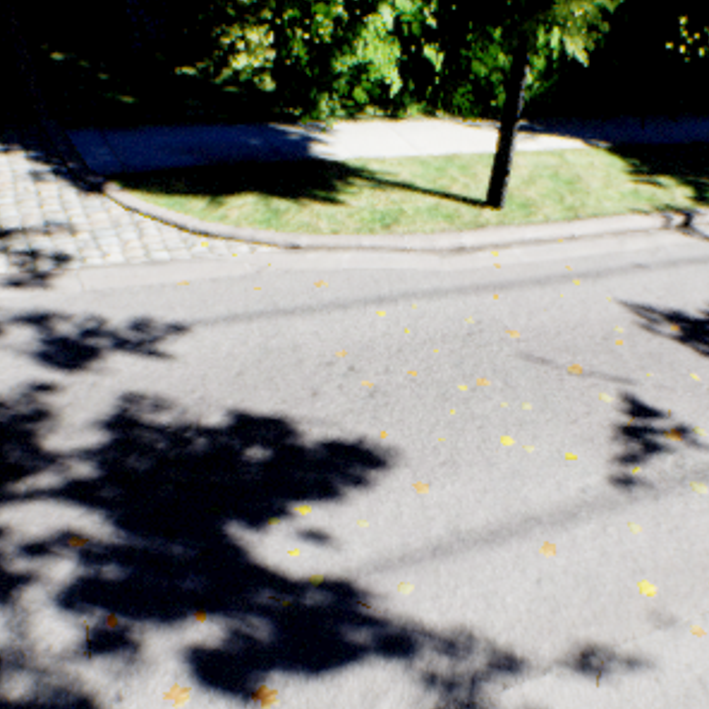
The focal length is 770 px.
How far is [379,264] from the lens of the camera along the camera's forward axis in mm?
7156

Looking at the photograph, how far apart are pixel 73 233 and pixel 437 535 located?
444 cm

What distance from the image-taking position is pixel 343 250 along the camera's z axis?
733cm

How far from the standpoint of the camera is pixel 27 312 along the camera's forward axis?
604 cm

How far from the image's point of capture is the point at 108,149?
8588 mm

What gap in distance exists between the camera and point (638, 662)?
374cm

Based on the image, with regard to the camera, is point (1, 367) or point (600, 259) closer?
point (1, 367)

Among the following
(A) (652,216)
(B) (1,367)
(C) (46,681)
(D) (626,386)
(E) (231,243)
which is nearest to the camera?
(C) (46,681)

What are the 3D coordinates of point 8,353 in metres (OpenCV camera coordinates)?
(-2.36, 0.03, 5.60)

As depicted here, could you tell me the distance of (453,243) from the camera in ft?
24.8

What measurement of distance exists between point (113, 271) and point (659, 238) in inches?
220

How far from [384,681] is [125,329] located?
3467mm

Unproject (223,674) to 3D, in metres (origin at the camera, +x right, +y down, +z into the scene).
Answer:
(-0.62, 1.54, 3.59)

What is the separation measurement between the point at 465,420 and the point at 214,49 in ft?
26.4

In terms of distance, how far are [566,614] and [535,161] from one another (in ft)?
22.3

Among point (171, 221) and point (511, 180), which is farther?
point (511, 180)

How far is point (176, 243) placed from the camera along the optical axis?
715 centimetres

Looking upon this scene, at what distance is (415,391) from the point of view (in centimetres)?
559

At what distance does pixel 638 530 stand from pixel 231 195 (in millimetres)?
5188

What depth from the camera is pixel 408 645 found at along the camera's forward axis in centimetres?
377

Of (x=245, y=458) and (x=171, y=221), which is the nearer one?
(x=245, y=458)

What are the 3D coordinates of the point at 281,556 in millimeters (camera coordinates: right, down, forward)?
(-396, 1135, 4215)

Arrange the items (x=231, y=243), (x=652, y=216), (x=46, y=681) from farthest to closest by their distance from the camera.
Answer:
(x=652, y=216) → (x=231, y=243) → (x=46, y=681)
